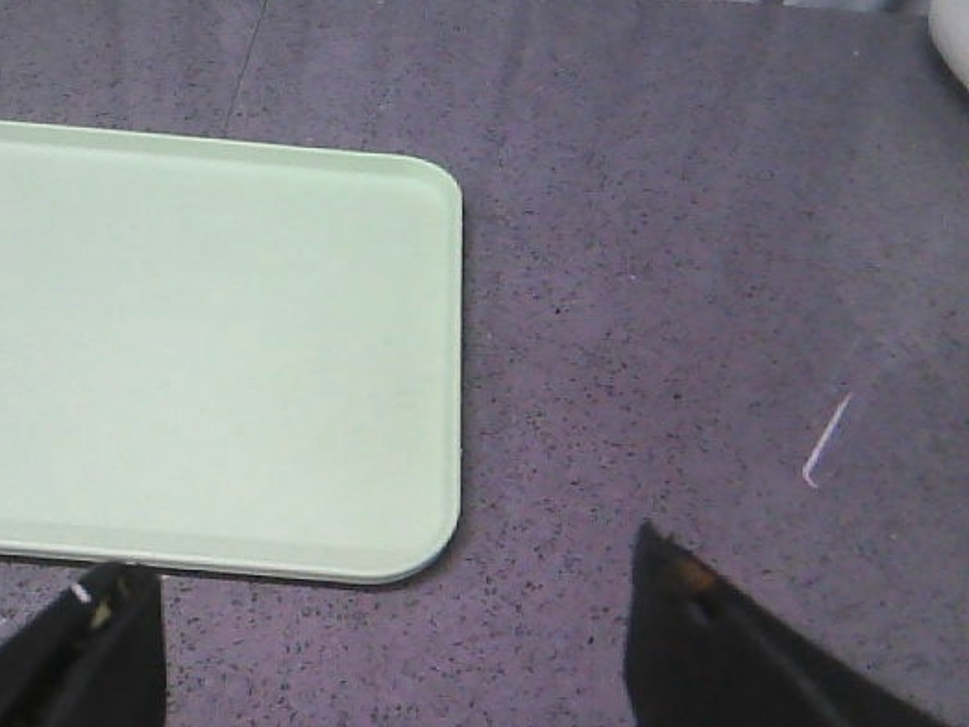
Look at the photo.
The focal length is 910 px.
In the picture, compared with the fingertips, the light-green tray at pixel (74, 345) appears higher.
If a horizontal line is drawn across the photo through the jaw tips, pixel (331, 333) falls above it.
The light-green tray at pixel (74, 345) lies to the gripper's left.
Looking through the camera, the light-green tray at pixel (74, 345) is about 403 mm away.
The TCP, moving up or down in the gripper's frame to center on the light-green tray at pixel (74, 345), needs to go 60 mm down.
